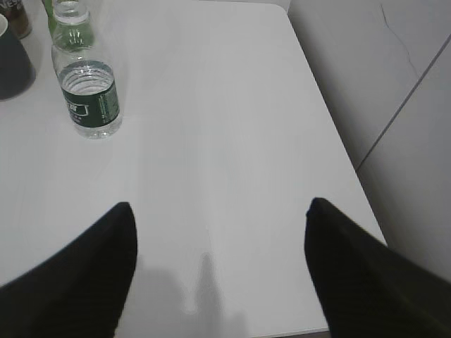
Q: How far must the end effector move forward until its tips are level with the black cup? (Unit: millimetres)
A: 364 millimetres
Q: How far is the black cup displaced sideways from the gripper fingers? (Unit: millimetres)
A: Left by 260 millimetres
